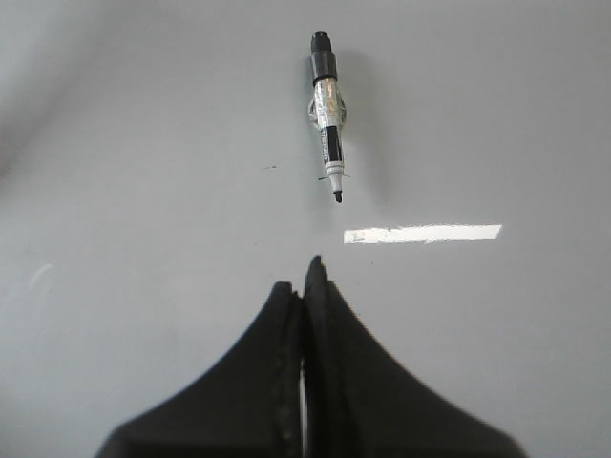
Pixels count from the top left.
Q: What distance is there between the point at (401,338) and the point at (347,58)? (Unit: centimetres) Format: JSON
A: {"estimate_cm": 22.4}
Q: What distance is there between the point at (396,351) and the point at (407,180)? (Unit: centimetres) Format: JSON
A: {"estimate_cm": 13.0}
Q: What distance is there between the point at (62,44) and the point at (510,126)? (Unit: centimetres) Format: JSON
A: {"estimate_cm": 36.7}
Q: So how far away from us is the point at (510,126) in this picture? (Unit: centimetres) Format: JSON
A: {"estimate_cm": 37.4}
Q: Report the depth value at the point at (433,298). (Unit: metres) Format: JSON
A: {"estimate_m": 0.355}
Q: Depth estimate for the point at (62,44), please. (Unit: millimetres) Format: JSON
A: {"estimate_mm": 389}
